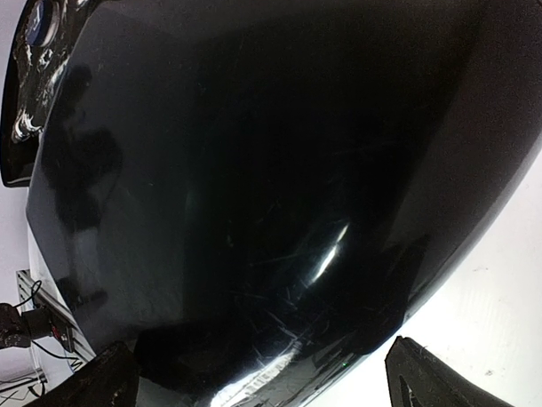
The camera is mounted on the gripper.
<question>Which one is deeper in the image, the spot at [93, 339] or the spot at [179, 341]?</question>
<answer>The spot at [93, 339]</answer>
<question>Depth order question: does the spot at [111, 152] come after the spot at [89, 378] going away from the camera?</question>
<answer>Yep</answer>
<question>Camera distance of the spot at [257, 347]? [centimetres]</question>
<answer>Around 8 cm</answer>
